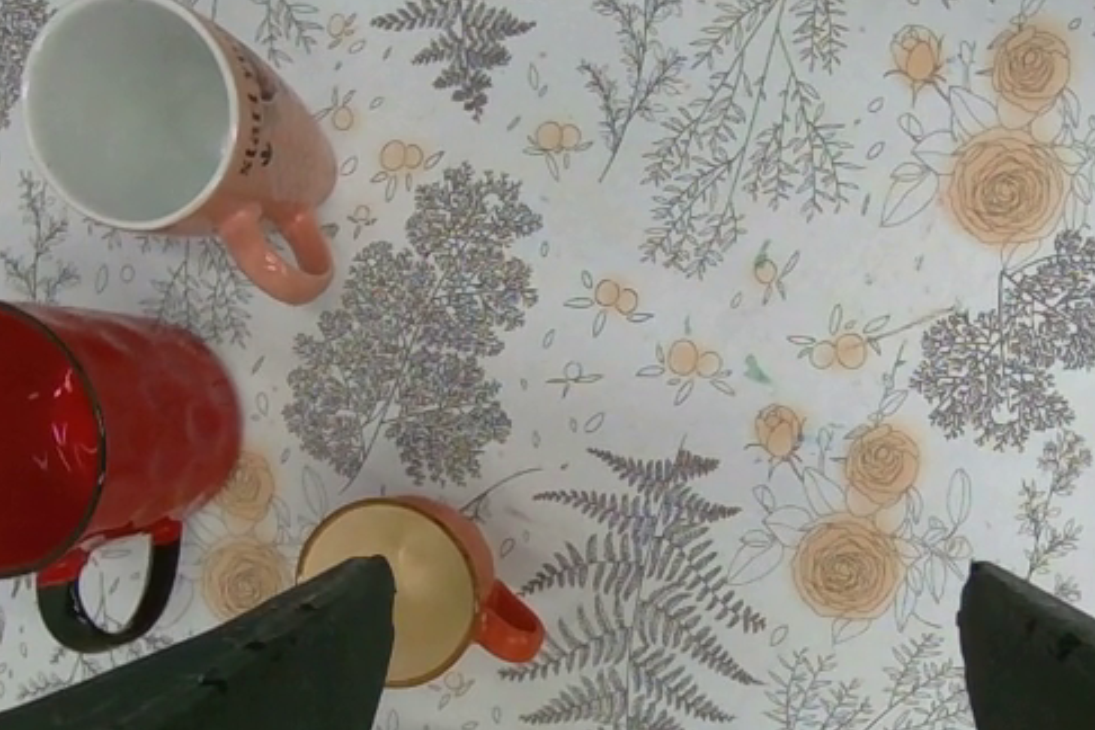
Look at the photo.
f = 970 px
If the small orange cup at (456, 607) drifted to the right in the image and the mug at (176, 145) didn't move, would the two get closer horizontally?
no

If the image is turned a quarter turn counterclockwise, does the small orange cup at (456, 607) end up higher or lower than the mug at (176, 145)?
higher

